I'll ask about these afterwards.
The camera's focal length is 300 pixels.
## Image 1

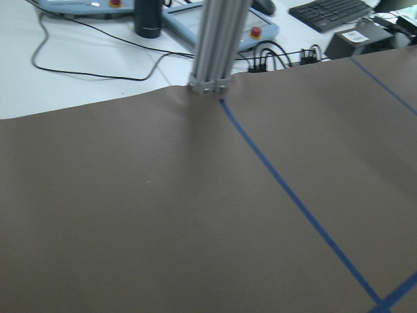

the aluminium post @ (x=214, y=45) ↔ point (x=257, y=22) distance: 50 cm.
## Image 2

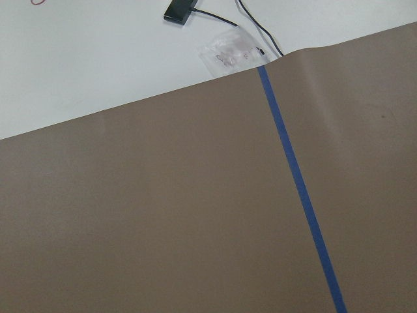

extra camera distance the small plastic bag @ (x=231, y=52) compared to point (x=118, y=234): 17 cm.
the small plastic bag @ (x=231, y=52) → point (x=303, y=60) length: 18 cm.
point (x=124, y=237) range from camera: 38 cm.
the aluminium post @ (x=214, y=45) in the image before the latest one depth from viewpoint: 45 cm.
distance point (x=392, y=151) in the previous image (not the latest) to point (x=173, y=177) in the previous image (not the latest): 39 cm.
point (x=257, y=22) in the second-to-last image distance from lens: 87 cm.
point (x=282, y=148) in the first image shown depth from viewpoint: 47 cm.
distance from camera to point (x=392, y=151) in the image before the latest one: 52 cm.
